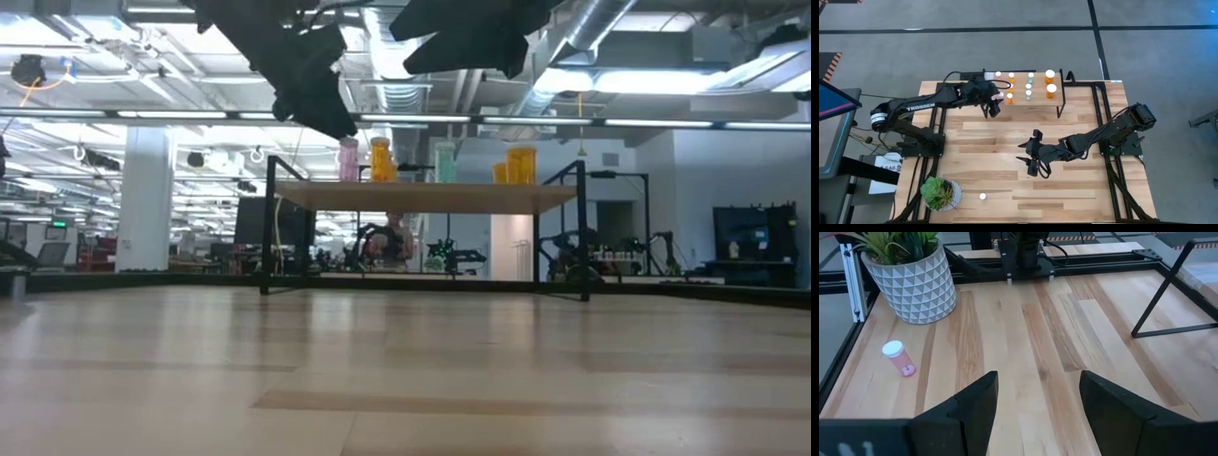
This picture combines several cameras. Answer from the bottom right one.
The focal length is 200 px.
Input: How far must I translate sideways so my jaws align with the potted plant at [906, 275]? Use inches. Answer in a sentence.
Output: Relative to the jaws, the side-to-side position of the potted plant at [906, 275] is 7.7 in to the left.
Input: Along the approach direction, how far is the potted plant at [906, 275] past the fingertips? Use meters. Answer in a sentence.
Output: The forward offset of the potted plant at [906, 275] from the gripper's fingertips along the gripper's pointing direction is 0.244 m.
